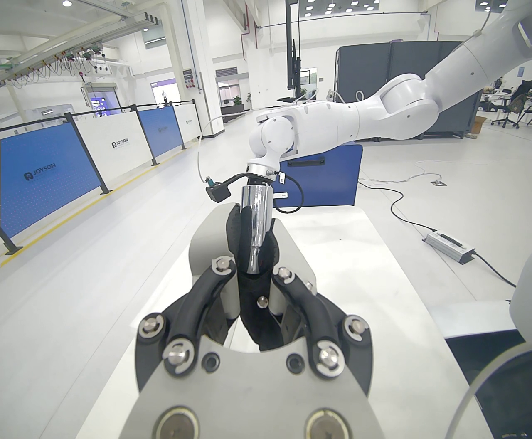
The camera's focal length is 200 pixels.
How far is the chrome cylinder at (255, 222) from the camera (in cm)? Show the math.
Physical size ≈ 5.6 cm
Edges: (253, 273), (258, 184)
Size in pixels = √((258 - 253)² + (273 - 184)²) = 89 px
Depth = focal length · physical size / size in pixels = 200 · 5.6 / 89 = 12.6 cm
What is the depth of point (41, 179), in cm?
223.9
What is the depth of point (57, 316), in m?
1.204
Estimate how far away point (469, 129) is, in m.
3.259
